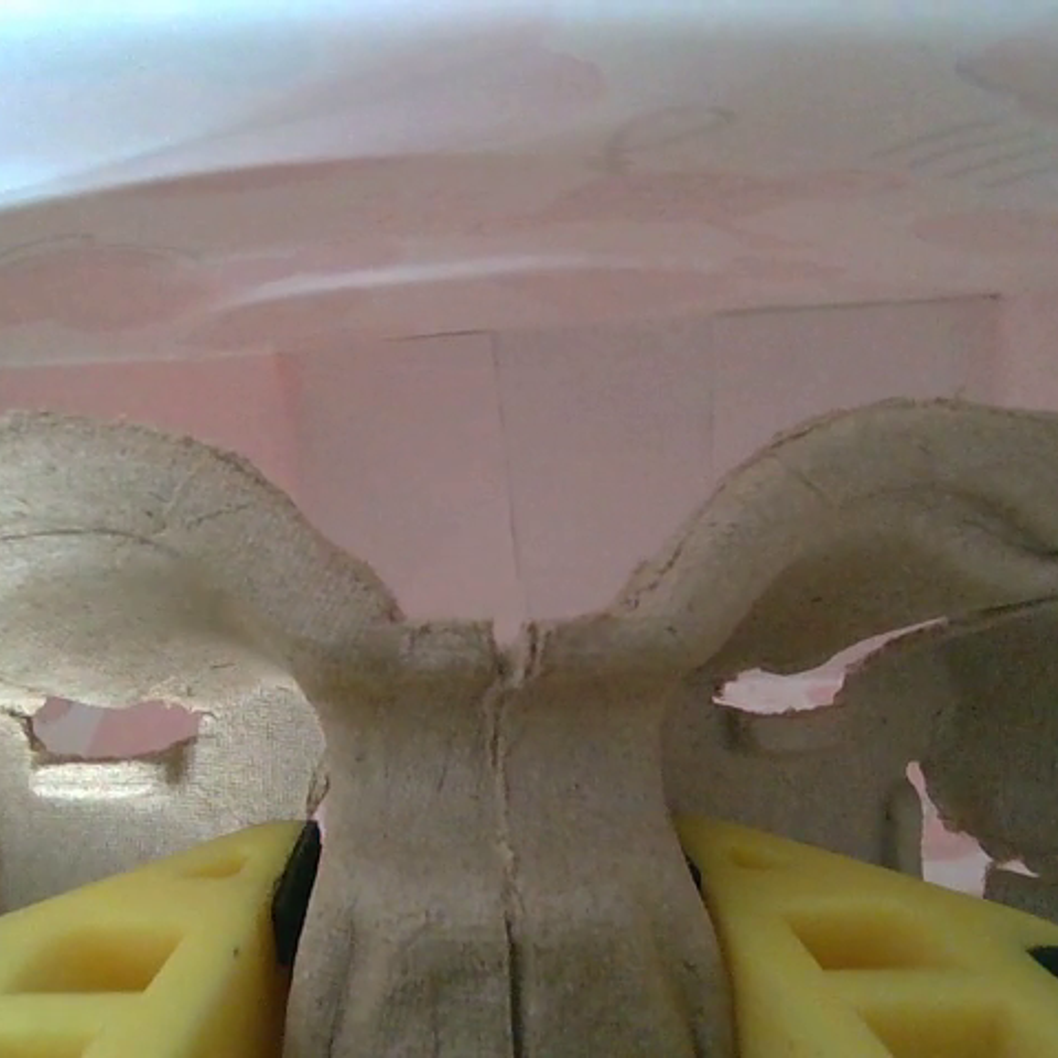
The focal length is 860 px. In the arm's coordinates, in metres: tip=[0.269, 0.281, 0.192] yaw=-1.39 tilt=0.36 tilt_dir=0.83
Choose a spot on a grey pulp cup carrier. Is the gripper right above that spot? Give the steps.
Grey pulp cup carrier: pixel (29, 552)
Where the gripper would land: (486, 856)
Offset right in the picture ≈ -0.038 m
Offset up in the picture ≈ 0.035 m
Picture right, in the arm's axes = (cos(yaw), sin(yaw)) = (cos(-1.39), sin(-1.39)) = (0.180, -0.984)
Picture up, in the arm's axes = (-sin(yaw), cos(yaw)) = (0.984, 0.180)
Move = offset right * picture right + offset up * picture up = -0.038 * (0.180, -0.984) + 0.035 * (0.984, 0.180) = (0.028, 0.044) m
New position = tip + move = (0.269, 0.281) + (0.028, 0.044) = (0.297, 0.325) m
Length of the move = sqrt(0.028^2 + 0.044^2) = 0.052 m
Lined up (within 0.02 m)? 0.052 >= 0.02, so no
